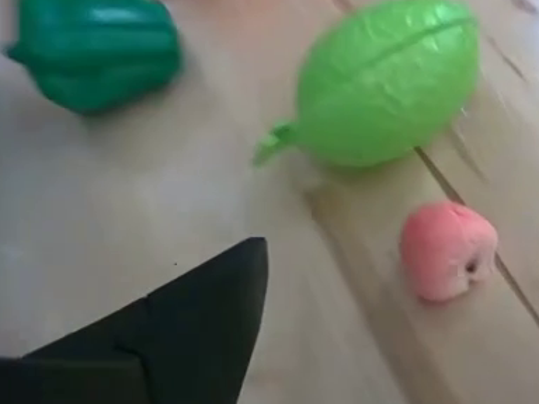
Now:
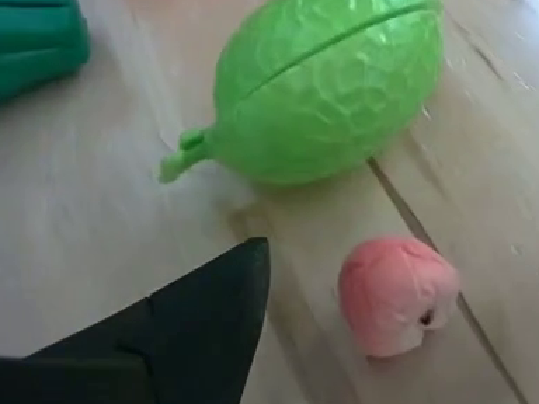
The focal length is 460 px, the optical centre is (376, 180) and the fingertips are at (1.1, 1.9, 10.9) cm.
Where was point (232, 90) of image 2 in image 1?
[318, 87]
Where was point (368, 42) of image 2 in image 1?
[423, 49]
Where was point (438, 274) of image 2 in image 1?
[481, 228]
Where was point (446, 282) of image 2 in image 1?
[488, 235]
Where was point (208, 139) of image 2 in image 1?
[294, 128]
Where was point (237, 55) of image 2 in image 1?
[322, 60]
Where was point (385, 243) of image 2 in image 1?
[437, 207]
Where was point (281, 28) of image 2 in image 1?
[355, 38]
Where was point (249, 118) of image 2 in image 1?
[332, 109]
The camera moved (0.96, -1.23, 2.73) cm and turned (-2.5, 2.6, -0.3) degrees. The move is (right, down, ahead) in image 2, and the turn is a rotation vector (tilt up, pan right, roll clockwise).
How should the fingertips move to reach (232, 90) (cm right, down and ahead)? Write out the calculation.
Match in image 1: (318, 87)
Lens distortion: small
With the camera's turn undone = (318, 87) rotated by (2.5, -2.6, 0.3) degrees = (297, 65)
Disparity in x = 297 - 232 = 65 px
Pixels from centre = 297 - 376 = -79 px
Depth = (focal length * move right - pixels from centre * move ahead) / disparity = (460 * 0.96 - (-79) * 2.73) / 65 = (441.6 - (-215.67)) / 65 = 657.27 / 65 = 10.1 cm
Right of the camera = (x - centre x) * depth / focal length = (232 - 376) * 10.1 / 460 = -3.2 cm
Down from the camera = (y - centre y) * depth / focal length = (90 - 180) * 10.1 / 460 = -2.0 cm
Offset = (right, down, depth) - fingertips = (-3.2, -2.0, 10.1) - (1.1, 1.9, 10.9) = (-4.3, -3.9, -0.8) cm
Between the fingers? no
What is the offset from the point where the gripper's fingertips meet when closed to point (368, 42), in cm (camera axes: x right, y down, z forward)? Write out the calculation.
Match in image 1: (423, 49)
Lens distortion: small
With the camera's turn undone = (423, 49) rotated by (2.5, -2.6, 0.3) degrees = (403, 28)
Disparity in x = 403 - 368 = 35 px
Pixels from centre = 403 - 376 = 27 px
Depth = (focal length * move right - pixels from centre * move ahead) / disparity = (460 * 0.96 - 27 * 2.73) / 35 = (441.6 - 73.71) / 35 = 367.89 / 35 = 10.5 cm
Right of the camera = (x - centre x) * depth / focal length = (368 - 376) * 10.5 / 460 = -0.2 cm
Down from the camera = (y - centre y) * depth / focal length = (42 - 180) * 10.5 / 460 = -3.1 cm
Offset = (right, down, depth) - fingertips = (-0.2, -3.1, 10.5) - (1.1, 1.9, 10.9) = (-1.3, -5.0, -0.4) cm
Between the fingers? no
